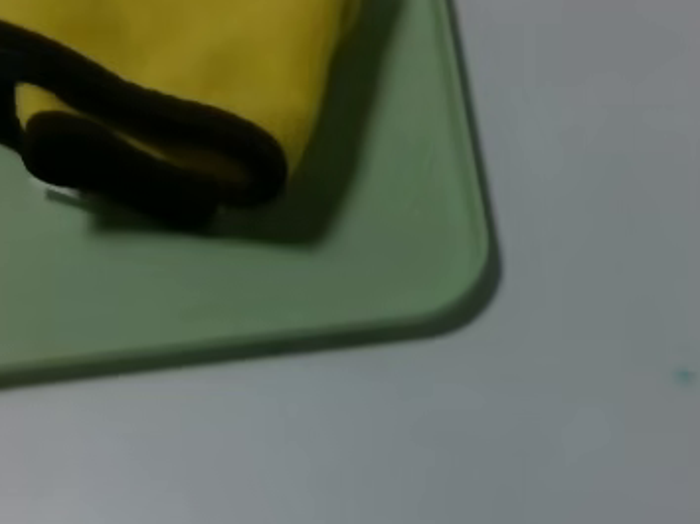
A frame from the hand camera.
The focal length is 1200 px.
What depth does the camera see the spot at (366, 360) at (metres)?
0.449 metres.
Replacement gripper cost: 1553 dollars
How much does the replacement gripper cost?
1553 dollars
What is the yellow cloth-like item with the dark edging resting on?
A green tray or board
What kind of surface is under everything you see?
It is a plain, pale grey-white surface, like a tabletop.
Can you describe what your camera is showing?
A yellow fabric-like item with dark trim lies on a green tray or board with a rounded corner, set on a pale grey-white surface.
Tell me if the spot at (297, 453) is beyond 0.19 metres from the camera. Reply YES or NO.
YES.
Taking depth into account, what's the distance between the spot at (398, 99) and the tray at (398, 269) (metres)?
0.081 metres or so.
